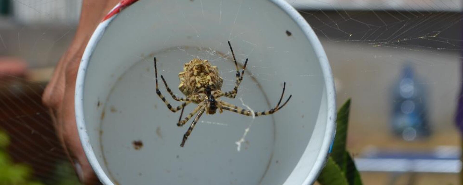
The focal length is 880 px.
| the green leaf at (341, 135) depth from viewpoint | 356 mm |
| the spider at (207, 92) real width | 48 mm |
